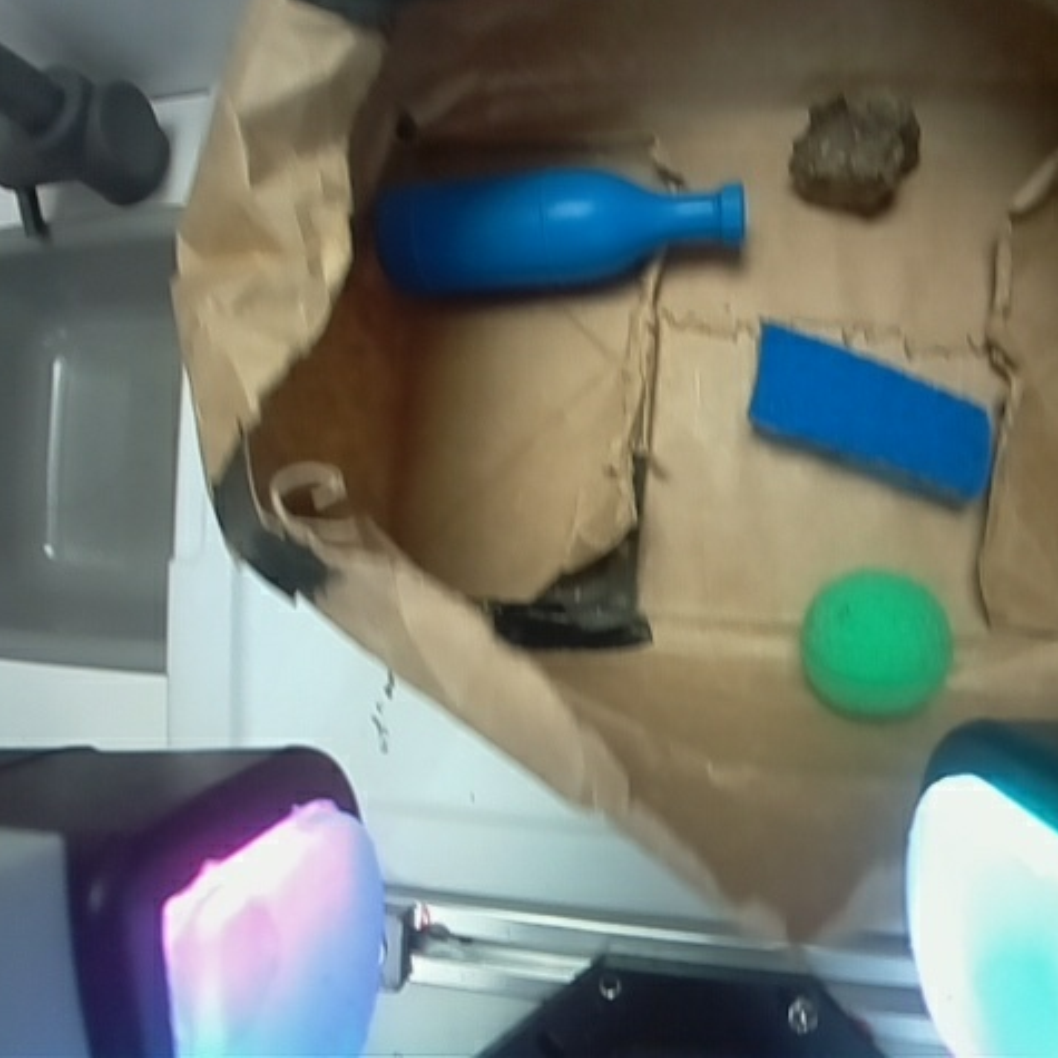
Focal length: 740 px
Q1. Suppose an object were set at the exact midpoint of the green ball and the blue bottle at (529,232). Would it show up left of the green ball in the image?
A1. Yes.

Q2. If a person looks straight into the lens, is the blue bottle at (529,232) on their right side relative to the flat blue rectangle?
A2. Yes.

Q3. Where should a highlight box go to cover the grey sink at (52,459), right or left?
A3. Left.

Q4. Suppose a sheet of paper hides the photo's right half. Would most of the green ball be hidden?
A4. Yes.

